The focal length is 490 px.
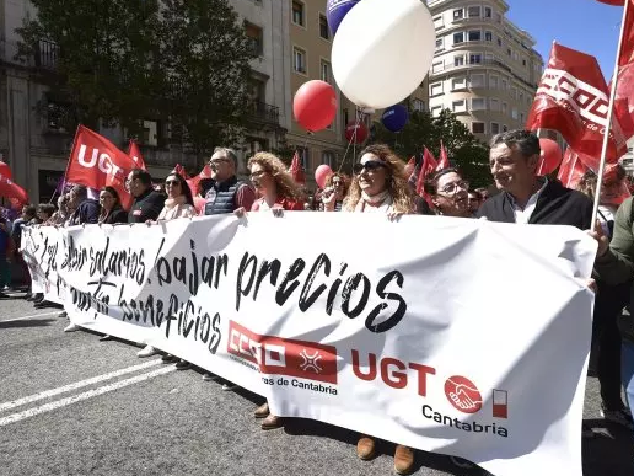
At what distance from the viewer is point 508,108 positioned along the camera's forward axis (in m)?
60.5

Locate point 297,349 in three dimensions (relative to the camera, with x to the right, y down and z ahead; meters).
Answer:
(-0.12, 0.68, 3.02)

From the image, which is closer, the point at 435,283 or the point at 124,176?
the point at 435,283

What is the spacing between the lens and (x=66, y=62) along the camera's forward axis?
13923 mm

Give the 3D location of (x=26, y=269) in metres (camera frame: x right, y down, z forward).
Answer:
(-5.20, 0.57, 8.50)

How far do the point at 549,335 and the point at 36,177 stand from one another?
1770 centimetres

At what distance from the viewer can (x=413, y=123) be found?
27153 mm

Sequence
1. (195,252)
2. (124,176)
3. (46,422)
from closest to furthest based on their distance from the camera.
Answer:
(46,422), (195,252), (124,176)

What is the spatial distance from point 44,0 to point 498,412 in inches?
604

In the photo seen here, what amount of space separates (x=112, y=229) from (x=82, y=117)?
1160 cm

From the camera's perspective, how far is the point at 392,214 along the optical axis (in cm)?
276

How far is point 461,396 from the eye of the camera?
8.07ft

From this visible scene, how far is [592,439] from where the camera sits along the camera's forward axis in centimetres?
311

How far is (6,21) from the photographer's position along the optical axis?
1544 centimetres

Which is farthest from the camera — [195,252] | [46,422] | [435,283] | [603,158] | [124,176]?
[124,176]

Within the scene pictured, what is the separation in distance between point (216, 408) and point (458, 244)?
1.94 meters

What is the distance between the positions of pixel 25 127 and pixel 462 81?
52563 millimetres

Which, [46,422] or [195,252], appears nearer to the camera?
[46,422]

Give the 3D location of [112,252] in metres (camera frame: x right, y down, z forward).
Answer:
(-2.16, 0.15, 5.06)

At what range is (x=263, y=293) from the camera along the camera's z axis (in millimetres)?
3265

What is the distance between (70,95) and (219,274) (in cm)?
1459

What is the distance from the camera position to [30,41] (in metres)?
14.1

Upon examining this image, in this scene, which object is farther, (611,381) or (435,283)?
(611,381)
